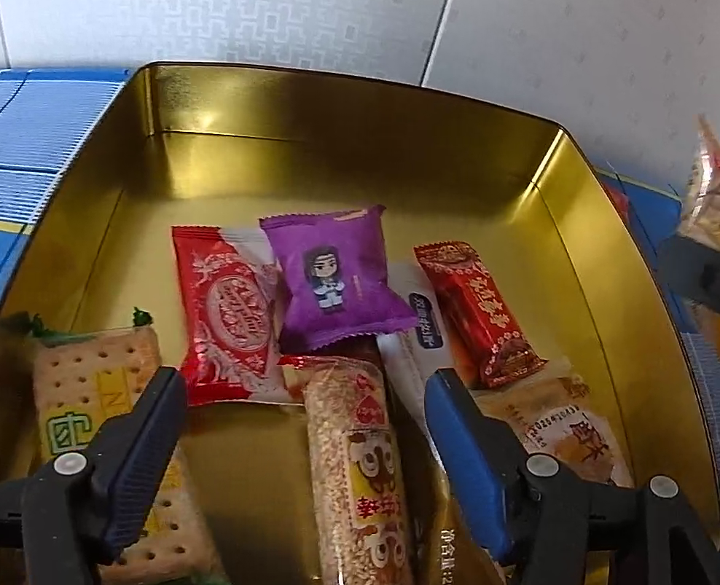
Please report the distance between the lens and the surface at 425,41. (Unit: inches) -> 12.6in
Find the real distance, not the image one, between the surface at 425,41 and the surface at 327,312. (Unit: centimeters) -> 26.6cm
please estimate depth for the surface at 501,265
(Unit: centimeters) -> 25.1cm
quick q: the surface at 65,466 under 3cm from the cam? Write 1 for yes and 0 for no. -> 0
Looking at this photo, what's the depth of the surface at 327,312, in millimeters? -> 171mm
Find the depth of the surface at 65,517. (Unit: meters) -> 0.055m
